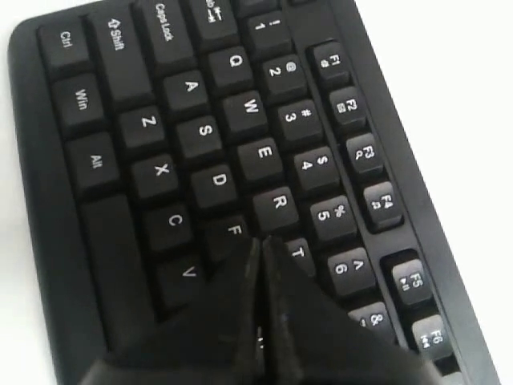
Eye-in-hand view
<question>What forward advance puts the fingertips level with the key @ (116, 262) (millimetres)? A rough figure will do.</question>
<answer>17 millimetres</answer>
<question>In the wrist camera's image, what's the vertical gap between the keyboard @ (186, 127) and the gripper's pointing direction (millimetres)? A rough figure will do.</question>
<answer>Up by 39 millimetres</answer>
<question>State the lateral offset of the key @ (116, 262) with respect to the gripper tips. Answer in millimetres. A rough figure will do.</question>
<answer>Left by 49 millimetres</answer>
<question>Should the hand be moved left or right to match up with the keyboard @ (186, 127)?</question>
<answer>Left</answer>
